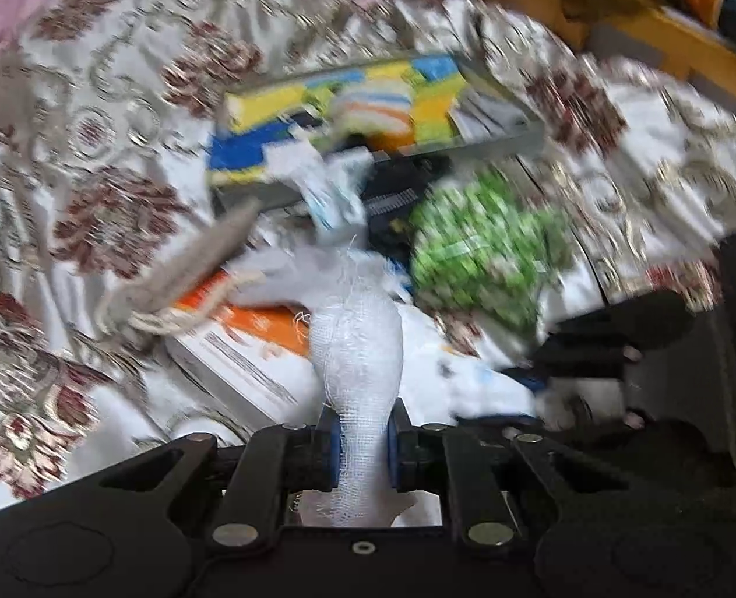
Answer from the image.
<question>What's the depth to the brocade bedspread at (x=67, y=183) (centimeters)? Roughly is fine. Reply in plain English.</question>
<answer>It's 41 cm away.</answer>
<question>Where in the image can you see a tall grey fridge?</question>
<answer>I can't find the tall grey fridge in this picture.</answer>
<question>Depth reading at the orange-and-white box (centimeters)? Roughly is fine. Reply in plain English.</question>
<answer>Close to 26 cm.</answer>
